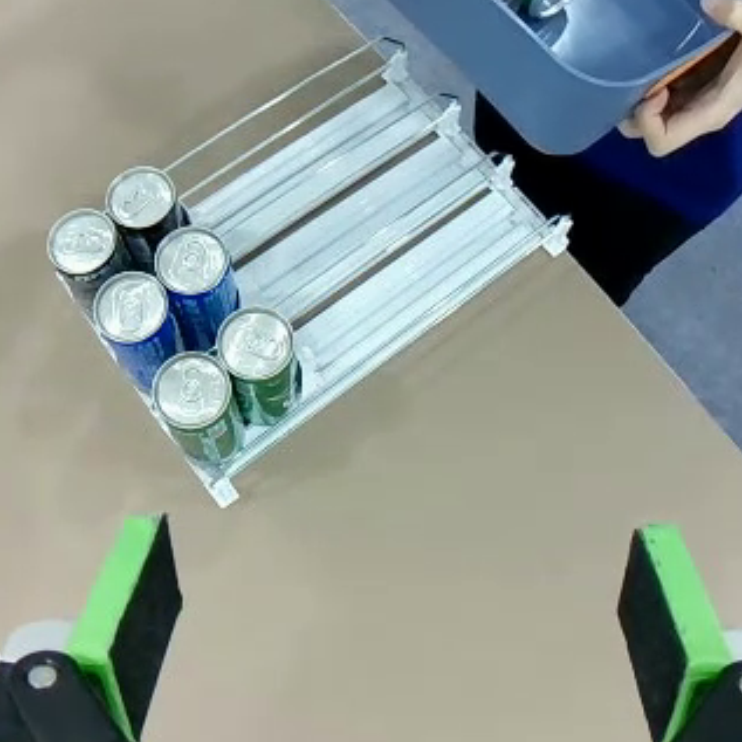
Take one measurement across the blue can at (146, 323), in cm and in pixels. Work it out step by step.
Physical span ≈ 4.8 cm
Endpoints: (111, 347), (170, 308)
Span in the image = √((170 - 111)² + (347 - 308)²) = 71 px
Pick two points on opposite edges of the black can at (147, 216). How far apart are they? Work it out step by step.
Physical span ≈ 4.6 cm
Endpoints: (120, 231), (176, 202)
Span in the image = √((176 - 120)² + (231 - 202)²) = 63 px
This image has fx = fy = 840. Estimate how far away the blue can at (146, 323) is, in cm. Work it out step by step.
Depth = focal length × physical span / span in the image = 840 × 4.8 / 71 = 56.8 cm
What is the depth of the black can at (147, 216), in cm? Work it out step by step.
Depth = focal length × physical span / span in the image = 840 × 4.6 / 63 = 61.3 cm
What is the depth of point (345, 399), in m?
0.681
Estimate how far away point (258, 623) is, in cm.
61.1
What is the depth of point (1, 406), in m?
0.657
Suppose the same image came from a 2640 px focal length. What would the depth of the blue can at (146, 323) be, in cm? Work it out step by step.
Depth = focal length × physical span / span in the image = 2640 × 4.8 / 71 = 178.5 cm
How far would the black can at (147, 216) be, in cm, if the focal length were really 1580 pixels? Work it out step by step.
Depth = focal length × physical span / span in the image = 1580 × 4.6 / 63 = 115.4 cm
